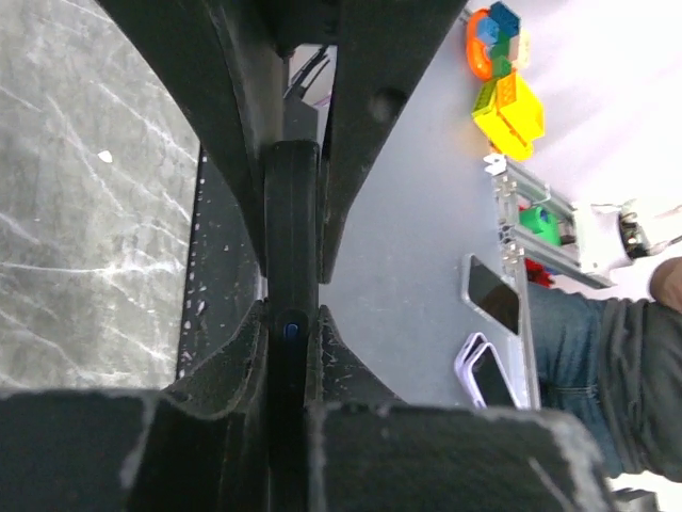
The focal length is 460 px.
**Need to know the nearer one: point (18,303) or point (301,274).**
Point (301,274).

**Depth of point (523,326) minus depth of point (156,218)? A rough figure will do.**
It's 15 inches farther away.

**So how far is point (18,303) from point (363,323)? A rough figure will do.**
About 12 inches, straight-line.

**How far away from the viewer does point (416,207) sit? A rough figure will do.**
Depth: 23 inches.

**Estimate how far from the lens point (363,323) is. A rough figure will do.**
I'd estimate 19 inches.

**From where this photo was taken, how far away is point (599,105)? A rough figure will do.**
It's 55 inches away.

